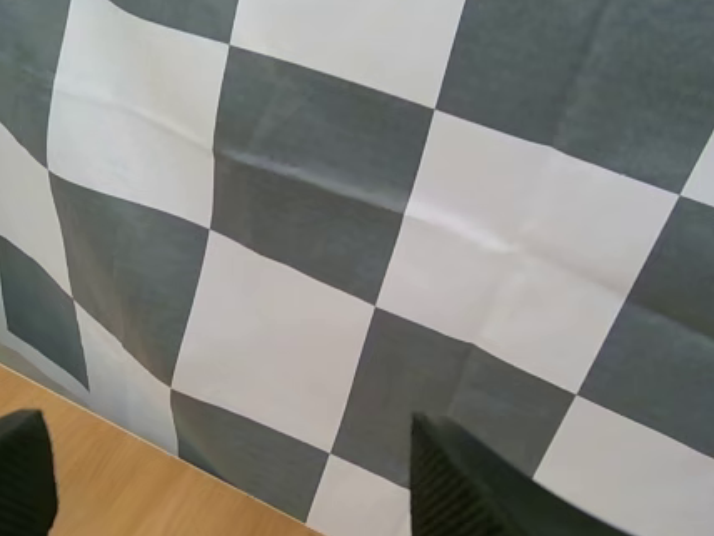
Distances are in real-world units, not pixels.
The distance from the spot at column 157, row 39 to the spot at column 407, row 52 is 0.19m.
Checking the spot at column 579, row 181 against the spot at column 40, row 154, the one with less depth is the spot at column 579, row 181.
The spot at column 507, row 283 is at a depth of 0.45m.
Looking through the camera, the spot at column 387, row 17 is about 0.41m away.
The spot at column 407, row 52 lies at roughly 0.42m from the camera.
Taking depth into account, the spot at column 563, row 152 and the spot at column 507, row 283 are 0.10m apart.
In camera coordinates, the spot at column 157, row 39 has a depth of 0.47m.
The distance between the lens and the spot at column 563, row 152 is 0.40m.
